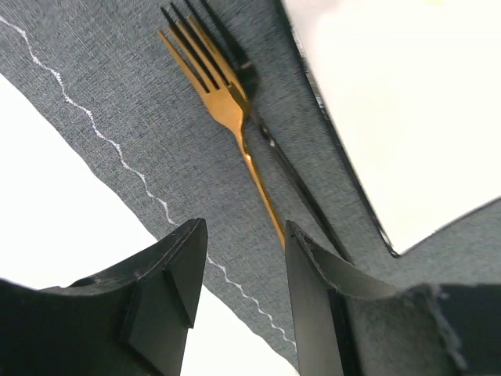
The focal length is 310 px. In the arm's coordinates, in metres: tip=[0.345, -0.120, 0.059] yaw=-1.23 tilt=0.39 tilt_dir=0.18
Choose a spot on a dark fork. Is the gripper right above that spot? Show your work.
Dark fork: pixel (247, 74)
Spot straight below the gripper: (242, 180)
Error right in the picture: about 0.003 m
Error up in the picture: about 0.063 m
Picture right, in the arm's axes = (cos(yaw), sin(yaw)) = (cos(-1.23), sin(-1.23)) = (0.334, -0.942)
Picture up, in the arm's axes = (-sin(yaw), cos(yaw)) = (0.942, 0.334)
Move = error right * picture right + error up * picture up = 0.003 * (0.334, -0.942) + 0.063 * (0.942, 0.334) = (0.060, 0.018) m
New position = tip + move = (0.345, -0.120) + (0.060, 0.018) = (0.405, -0.102) m
Length of the move = sqrt(0.060^2 + 0.018^2) = 0.063 m
Lined up (within 0.02 m)? 0.063 >= 0.02, so no
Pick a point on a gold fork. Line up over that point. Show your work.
Gold fork: pixel (216, 84)
Spot straight below the gripper: (242, 180)
Error right in the picture: about -0.013 m
Error up in the picture: about 0.059 m
Picture right, in the arm's axes = (cos(yaw), sin(yaw)) = (cos(-1.23), sin(-1.23)) = (0.334, -0.942)
Picture up, in the arm's axes = (-sin(yaw), cos(yaw)) = (0.942, 0.334)
Move = error right * picture right + error up * picture up = -0.013 * (0.334, -0.942) + 0.059 * (0.942, 0.334) = (0.051, 0.032) m
New position = tip + move = (0.345, -0.120) + (0.051, 0.032) = (0.396, -0.088) m
Length of the move = sqrt(0.051^2 + 0.032^2) = 0.060 m
Lined up before moving (within 0.02 m)? 0.060 >= 0.02, so no
